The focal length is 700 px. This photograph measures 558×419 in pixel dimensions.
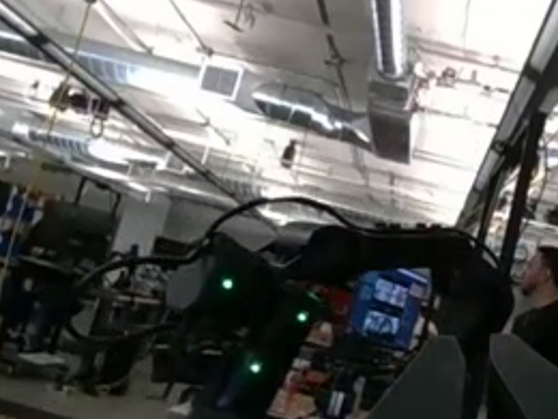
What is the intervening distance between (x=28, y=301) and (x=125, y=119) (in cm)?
149.5

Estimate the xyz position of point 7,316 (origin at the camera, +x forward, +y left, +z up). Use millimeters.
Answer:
(5270, 1870, -767)

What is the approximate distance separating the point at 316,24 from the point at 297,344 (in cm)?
386.7

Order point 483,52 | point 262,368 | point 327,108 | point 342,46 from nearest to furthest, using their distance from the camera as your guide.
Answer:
1. point 262,368
2. point 483,52
3. point 342,46
4. point 327,108

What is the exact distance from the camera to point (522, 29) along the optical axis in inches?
140.24

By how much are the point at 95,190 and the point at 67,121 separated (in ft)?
1.847

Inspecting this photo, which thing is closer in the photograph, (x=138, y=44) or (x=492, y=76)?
(x=492, y=76)

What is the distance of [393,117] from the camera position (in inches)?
180.22

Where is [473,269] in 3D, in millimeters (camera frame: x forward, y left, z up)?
(781, -226, -69)

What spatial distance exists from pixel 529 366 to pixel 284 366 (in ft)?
1.819

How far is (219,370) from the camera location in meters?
0.608

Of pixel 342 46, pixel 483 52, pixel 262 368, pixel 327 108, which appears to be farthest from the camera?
pixel 327 108

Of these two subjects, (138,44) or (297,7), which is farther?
(138,44)

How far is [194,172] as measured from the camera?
5555 millimetres

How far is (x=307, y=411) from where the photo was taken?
1980mm

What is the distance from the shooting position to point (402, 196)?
525.7 centimetres

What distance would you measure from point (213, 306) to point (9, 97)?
5.462 metres

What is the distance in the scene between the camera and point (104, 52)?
514.2 centimetres

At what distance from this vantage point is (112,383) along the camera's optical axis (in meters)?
5.185

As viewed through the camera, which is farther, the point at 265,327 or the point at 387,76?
the point at 387,76

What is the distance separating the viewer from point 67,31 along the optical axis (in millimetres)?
5261

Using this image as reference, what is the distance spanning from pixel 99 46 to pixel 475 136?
2.695m

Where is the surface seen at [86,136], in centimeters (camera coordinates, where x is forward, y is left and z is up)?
(561.9, 140.2, 53.8)
